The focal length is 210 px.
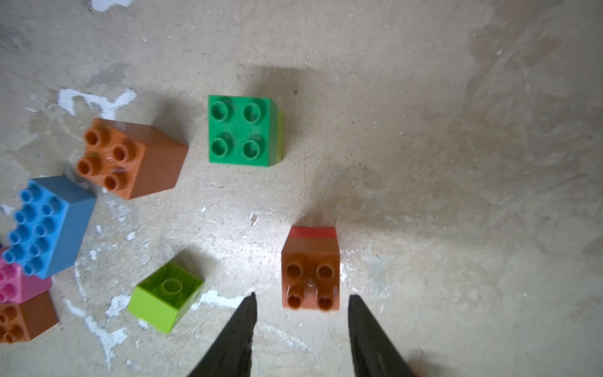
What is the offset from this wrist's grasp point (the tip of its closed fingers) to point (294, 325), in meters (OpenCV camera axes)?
(-0.005, 0.049, 0.069)

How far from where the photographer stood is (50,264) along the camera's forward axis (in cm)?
15.4

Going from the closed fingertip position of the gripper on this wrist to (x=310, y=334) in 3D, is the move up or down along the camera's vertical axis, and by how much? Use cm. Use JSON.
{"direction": "down", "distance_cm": 5.5}

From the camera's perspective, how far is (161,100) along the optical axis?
147mm

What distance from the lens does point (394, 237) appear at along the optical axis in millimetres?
146

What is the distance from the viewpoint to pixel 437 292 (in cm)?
14.9

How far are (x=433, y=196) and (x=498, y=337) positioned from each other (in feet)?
0.354

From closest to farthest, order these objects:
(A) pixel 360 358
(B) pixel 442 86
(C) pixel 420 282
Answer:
(A) pixel 360 358
(B) pixel 442 86
(C) pixel 420 282

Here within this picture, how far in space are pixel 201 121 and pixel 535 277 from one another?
24.5cm

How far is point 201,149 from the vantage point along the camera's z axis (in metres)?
0.149

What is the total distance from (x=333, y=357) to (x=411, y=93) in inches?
7.29

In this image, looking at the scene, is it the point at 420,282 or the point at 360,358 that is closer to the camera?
the point at 360,358

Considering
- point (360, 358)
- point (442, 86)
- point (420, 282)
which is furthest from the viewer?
point (420, 282)

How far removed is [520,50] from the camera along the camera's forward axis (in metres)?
0.122

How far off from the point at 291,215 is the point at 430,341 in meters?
0.133

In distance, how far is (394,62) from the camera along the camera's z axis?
12.9 centimetres

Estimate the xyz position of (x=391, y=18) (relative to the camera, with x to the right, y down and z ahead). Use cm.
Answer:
(5.4, -9.4, 12.6)

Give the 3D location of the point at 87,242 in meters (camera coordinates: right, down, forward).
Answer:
(-0.171, 0.041, 0.170)

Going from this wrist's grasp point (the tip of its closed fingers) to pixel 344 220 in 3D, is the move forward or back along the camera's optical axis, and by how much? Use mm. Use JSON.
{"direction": "forward", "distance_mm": 52}

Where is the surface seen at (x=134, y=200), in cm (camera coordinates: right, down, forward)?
(-12.6, 0.9, 16.0)

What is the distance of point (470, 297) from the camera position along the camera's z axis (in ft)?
0.483

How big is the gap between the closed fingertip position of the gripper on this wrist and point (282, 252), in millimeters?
29

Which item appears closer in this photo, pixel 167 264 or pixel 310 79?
pixel 310 79

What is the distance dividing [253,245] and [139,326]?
4.86 inches

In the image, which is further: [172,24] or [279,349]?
[279,349]

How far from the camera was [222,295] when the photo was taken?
0.166 meters

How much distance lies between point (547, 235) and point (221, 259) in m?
0.222
